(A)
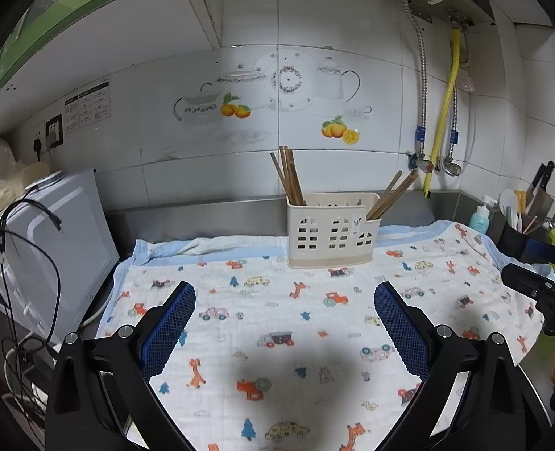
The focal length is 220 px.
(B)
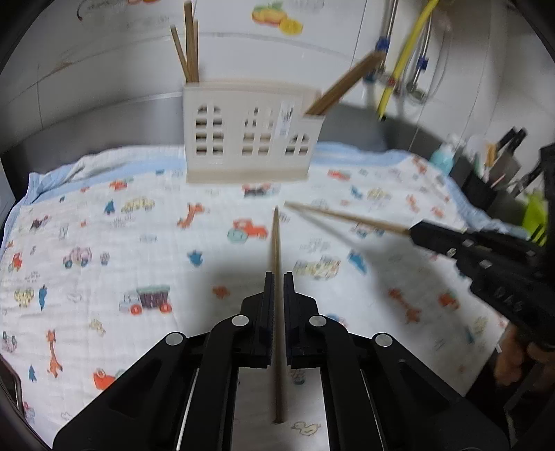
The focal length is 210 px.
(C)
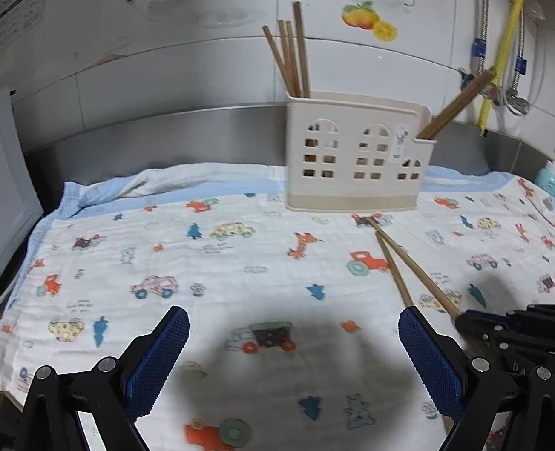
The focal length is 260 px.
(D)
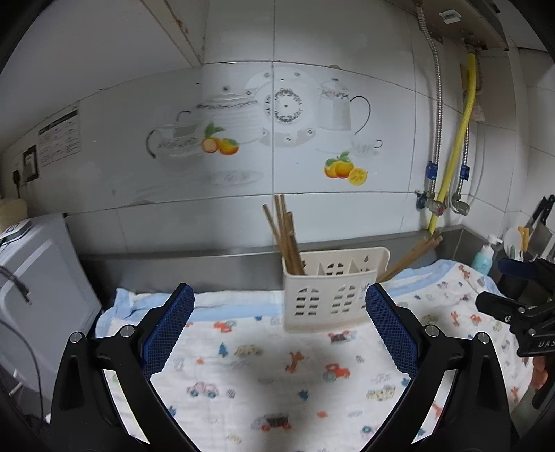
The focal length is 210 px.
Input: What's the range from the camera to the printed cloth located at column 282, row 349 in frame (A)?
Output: 12 inches.
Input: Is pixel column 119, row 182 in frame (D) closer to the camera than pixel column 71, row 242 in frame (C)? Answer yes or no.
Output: No.
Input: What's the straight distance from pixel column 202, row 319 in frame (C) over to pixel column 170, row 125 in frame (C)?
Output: 11 inches.
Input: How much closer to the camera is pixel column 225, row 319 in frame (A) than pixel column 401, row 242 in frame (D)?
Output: 5 inches.
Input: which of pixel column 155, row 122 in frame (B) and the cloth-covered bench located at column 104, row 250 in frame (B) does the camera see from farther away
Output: Pixel column 155, row 122 in frame (B).
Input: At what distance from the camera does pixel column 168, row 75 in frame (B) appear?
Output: 10 inches.
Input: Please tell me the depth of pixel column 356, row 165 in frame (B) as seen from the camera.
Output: 17 inches.
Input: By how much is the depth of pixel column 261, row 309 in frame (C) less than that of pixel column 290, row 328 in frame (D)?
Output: 6 inches.
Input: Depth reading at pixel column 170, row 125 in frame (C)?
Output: 14 inches.
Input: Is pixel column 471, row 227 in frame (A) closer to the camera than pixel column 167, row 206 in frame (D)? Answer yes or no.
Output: No.
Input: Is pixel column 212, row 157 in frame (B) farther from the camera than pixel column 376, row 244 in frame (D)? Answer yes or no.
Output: No.
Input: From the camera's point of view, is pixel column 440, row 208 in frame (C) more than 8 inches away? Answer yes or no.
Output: Yes.
